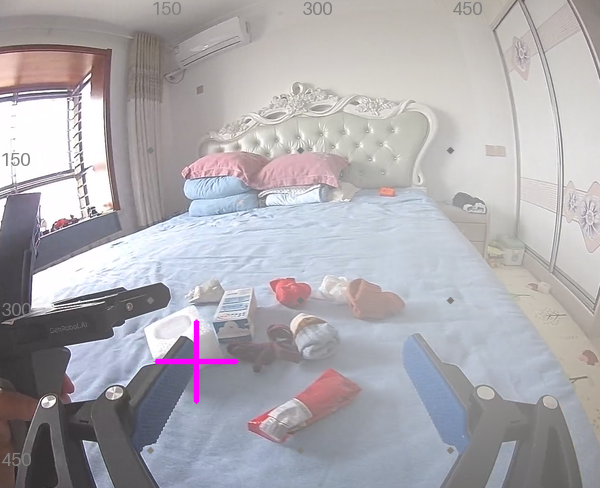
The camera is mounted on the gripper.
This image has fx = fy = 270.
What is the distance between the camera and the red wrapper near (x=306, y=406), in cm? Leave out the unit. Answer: 19.8
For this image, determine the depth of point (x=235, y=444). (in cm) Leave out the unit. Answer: 18.4
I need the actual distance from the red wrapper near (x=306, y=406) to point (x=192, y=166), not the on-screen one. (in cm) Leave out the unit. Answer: 207.0
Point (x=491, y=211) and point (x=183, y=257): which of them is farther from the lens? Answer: point (x=491, y=211)
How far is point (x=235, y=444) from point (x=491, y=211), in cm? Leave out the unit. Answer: 236.0
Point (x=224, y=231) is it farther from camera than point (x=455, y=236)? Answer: yes
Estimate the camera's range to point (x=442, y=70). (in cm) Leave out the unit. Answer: 159.4
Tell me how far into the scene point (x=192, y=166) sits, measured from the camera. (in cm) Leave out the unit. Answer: 192.5
